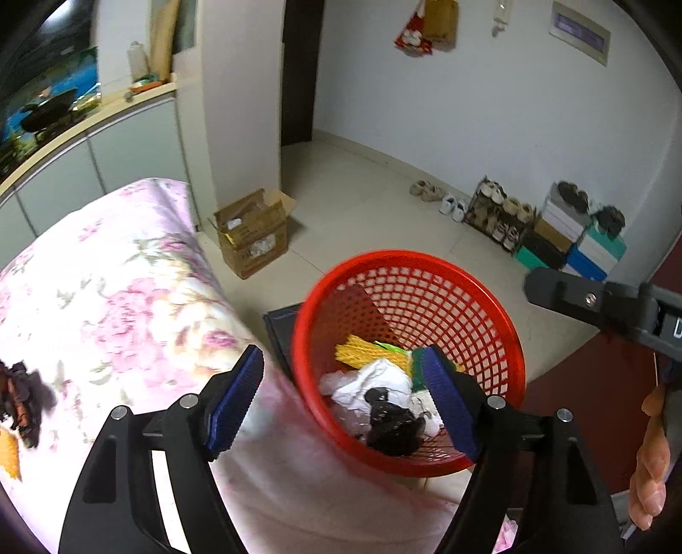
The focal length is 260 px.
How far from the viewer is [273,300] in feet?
3.28

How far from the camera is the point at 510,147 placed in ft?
3.93

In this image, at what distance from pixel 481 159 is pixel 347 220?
996 millimetres

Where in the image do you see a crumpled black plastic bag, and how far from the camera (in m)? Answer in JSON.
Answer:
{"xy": [390, 424], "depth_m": 0.198}

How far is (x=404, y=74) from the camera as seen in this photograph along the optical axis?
1326 mm

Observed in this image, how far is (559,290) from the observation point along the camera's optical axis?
0.09m

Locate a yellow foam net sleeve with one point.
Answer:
(358,352)

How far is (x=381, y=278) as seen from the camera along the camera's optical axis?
26.6 cm

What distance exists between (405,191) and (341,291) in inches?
62.98

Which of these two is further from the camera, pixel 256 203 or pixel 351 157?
pixel 351 157

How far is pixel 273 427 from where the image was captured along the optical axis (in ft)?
0.42

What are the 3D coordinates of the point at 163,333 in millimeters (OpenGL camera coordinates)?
(-124, -35, -152)

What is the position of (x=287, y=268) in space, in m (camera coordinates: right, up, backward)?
(-0.225, 0.062, -1.112)

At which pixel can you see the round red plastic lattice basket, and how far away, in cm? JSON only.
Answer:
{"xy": [469, 290], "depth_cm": 24.8}

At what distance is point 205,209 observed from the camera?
3.347 ft

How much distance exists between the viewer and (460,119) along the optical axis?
1.32 meters

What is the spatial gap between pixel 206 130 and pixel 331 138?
1.62 meters

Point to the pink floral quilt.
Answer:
(107, 307)

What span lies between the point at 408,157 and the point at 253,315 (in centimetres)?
156.8

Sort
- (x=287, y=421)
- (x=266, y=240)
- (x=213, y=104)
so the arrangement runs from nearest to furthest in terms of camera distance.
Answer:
(x=287, y=421)
(x=213, y=104)
(x=266, y=240)

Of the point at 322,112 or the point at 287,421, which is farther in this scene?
the point at 322,112
